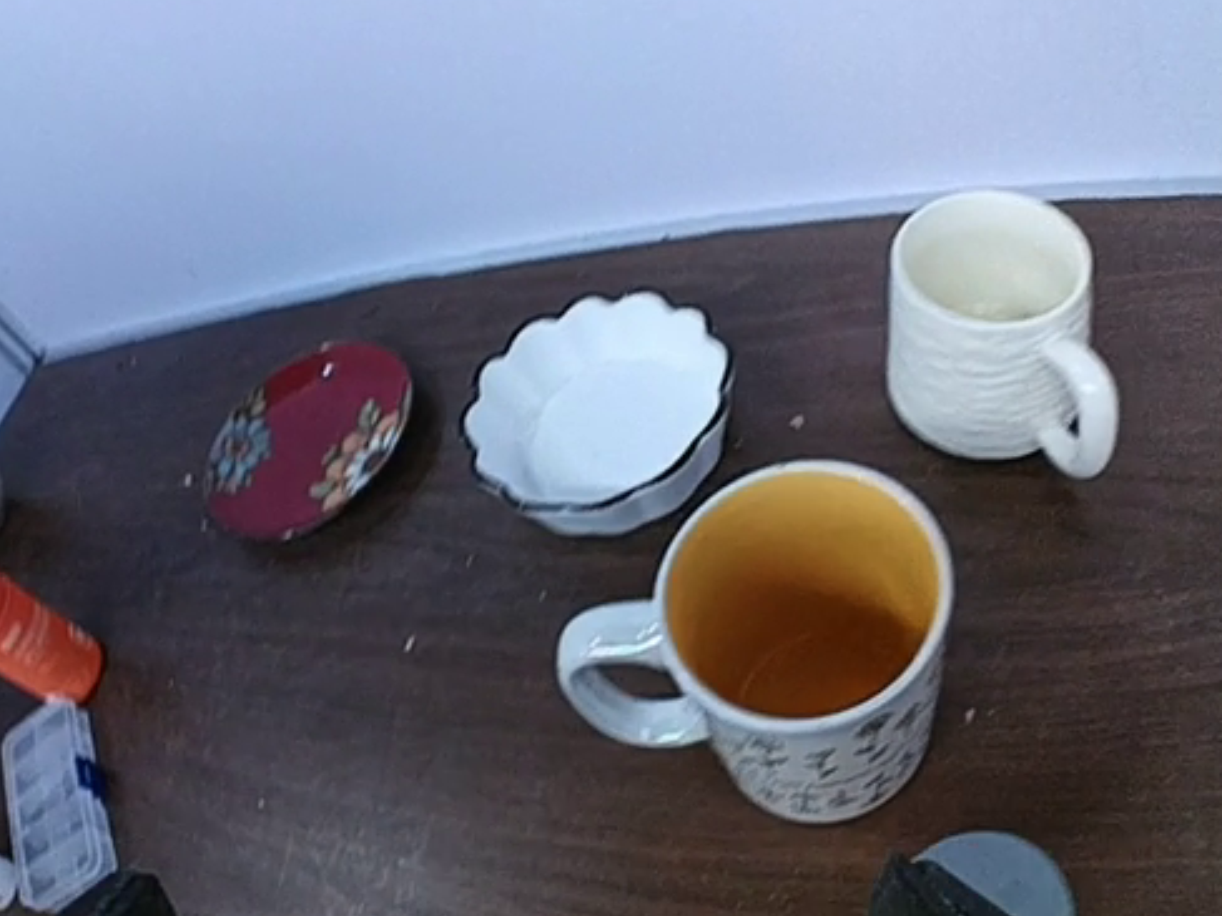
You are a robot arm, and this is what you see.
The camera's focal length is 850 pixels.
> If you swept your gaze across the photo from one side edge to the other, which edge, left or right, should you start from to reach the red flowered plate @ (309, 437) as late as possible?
Right
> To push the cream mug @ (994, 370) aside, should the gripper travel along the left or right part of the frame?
Right
